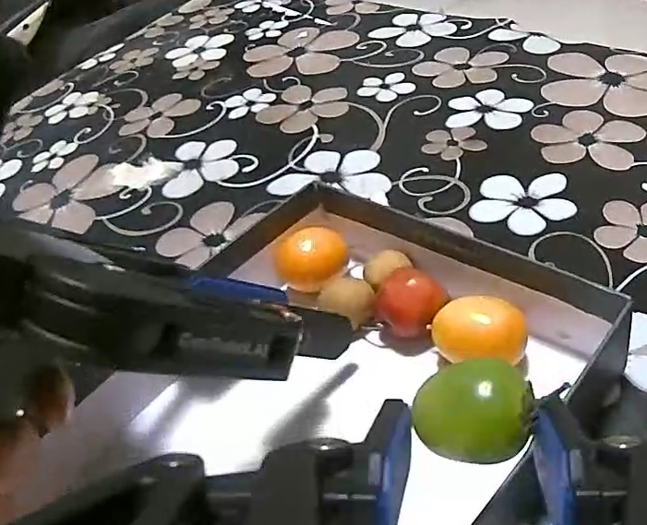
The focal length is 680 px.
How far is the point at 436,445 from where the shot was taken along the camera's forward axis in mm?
135

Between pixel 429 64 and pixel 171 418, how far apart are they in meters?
0.345

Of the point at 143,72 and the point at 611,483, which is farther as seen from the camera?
the point at 143,72

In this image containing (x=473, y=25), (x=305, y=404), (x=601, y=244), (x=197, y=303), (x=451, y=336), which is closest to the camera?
(x=197, y=303)

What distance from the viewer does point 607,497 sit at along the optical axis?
8.8 centimetres

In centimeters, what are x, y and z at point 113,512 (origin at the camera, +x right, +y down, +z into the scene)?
(-2.8, 3.1, 8.1)

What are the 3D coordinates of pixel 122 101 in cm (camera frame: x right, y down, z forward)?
(-18.3, -13.9, 58.4)

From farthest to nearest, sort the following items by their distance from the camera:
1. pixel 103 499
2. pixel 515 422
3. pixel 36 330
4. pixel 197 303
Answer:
1. pixel 197 303
2. pixel 36 330
3. pixel 515 422
4. pixel 103 499

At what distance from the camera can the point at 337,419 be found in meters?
0.280

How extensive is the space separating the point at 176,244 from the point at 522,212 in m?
0.201

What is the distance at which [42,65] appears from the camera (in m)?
1.121

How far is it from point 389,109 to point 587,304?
26.0 centimetres

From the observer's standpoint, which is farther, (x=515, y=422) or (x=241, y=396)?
(x=241, y=396)

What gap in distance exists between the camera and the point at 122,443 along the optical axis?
29.3 cm

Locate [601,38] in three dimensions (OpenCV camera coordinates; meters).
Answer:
(0.648, -0.543, 1.481)

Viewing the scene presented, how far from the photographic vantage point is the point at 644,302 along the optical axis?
0.942 feet

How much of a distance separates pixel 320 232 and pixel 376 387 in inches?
3.22

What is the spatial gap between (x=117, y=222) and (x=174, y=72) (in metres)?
0.224

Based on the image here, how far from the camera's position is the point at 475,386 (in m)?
0.133

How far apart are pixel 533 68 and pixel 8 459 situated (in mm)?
433

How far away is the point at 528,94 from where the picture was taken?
452mm

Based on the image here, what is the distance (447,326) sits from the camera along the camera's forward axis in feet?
0.881
